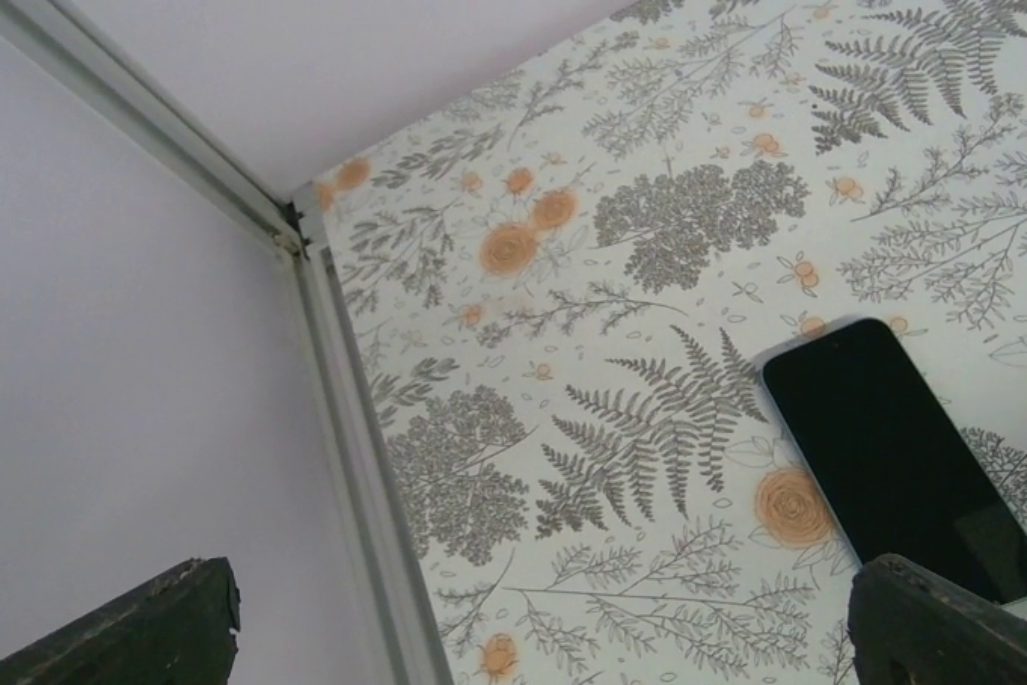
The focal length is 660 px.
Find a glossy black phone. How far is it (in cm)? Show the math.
Pixel: (910, 494)
Endpoints: (837, 519), (960, 438)
Size in pixels = sqrt((960 - 837)^2 + (519 - 438)^2) = 147 px
True size ≈ 7.0 cm
Distance = focal length * true size / size in pixels = 660 * 7.0 / 147 = 31.4 cm
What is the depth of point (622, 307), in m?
0.40
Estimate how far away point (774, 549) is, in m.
0.33
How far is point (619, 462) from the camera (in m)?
0.36
